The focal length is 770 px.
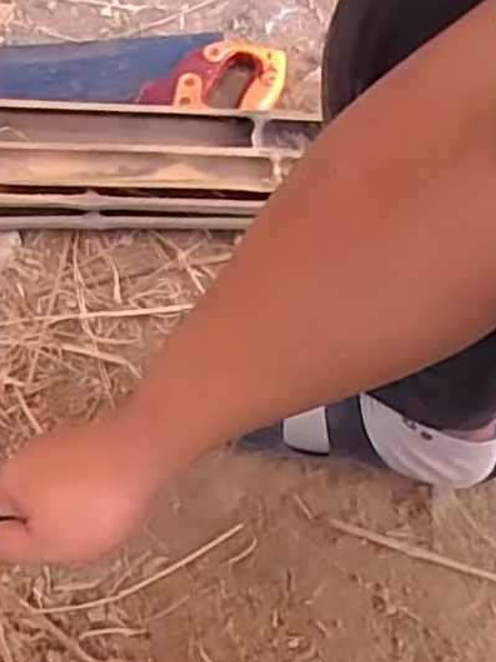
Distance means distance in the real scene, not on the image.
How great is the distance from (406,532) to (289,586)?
0.366 feet

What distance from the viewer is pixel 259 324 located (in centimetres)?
33.0

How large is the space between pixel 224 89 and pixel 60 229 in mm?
263

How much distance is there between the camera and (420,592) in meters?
0.671

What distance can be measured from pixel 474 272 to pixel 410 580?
44.0 centimetres

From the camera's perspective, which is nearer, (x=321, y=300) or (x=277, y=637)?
(x=321, y=300)

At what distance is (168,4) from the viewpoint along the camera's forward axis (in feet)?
3.089

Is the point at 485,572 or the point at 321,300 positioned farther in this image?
the point at 485,572

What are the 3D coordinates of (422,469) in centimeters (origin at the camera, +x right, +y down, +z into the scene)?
(13.5, 10.7, 64.4)

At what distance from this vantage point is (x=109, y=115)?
0.725 metres

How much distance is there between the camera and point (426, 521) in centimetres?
69.6

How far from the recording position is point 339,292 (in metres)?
0.308

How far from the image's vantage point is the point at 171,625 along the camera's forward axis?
62.8cm

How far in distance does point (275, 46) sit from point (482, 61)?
2.191 ft

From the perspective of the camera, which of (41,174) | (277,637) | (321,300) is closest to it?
(321,300)

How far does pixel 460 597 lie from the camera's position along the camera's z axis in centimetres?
67.4

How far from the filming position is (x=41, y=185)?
0.704m

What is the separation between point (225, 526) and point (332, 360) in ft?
1.217

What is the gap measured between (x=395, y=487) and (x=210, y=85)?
0.474m

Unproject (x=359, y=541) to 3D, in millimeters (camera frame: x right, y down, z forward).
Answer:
(89, 173, 678)

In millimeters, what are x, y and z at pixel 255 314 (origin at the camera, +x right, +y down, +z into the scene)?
(2, -8, 330)

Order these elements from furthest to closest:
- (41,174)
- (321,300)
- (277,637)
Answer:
(41,174) > (277,637) > (321,300)
